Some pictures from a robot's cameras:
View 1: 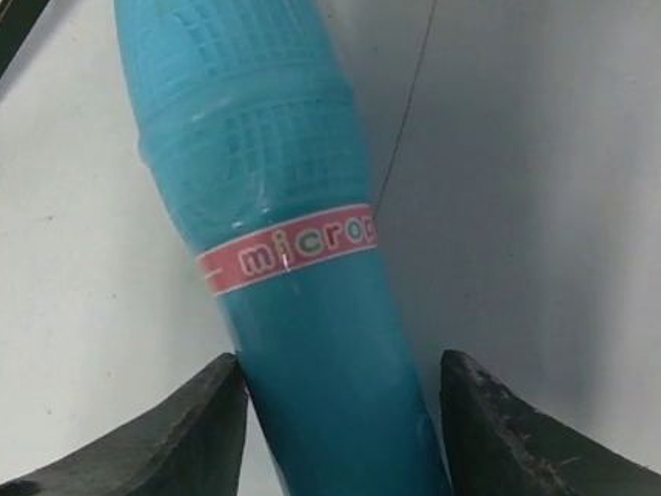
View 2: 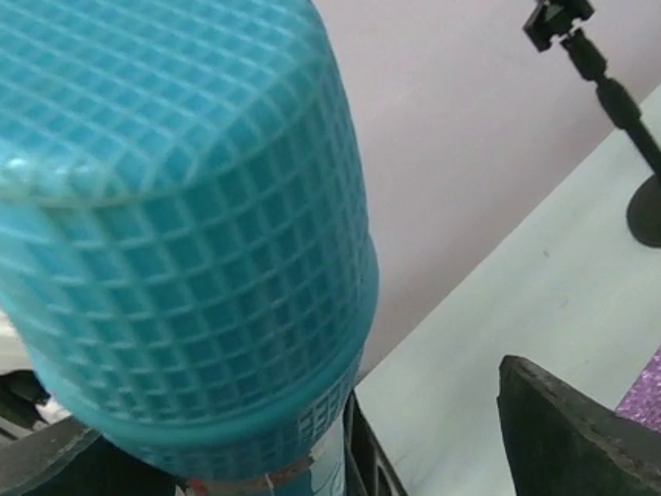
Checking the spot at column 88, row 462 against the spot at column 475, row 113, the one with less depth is the spot at column 88, row 462.
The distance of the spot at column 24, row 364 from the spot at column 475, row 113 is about 58.0 centimeters.
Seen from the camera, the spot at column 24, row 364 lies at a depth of 47.0 centimeters.
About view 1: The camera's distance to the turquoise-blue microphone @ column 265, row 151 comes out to 12.3 centimeters.
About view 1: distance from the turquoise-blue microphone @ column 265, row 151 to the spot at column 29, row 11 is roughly 8.6 centimeters
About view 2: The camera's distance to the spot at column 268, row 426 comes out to 8.7 centimeters.
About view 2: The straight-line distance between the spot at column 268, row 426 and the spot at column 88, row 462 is 2.7 centimeters.
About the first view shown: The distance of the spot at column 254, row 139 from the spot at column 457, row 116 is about 5.2 centimeters.
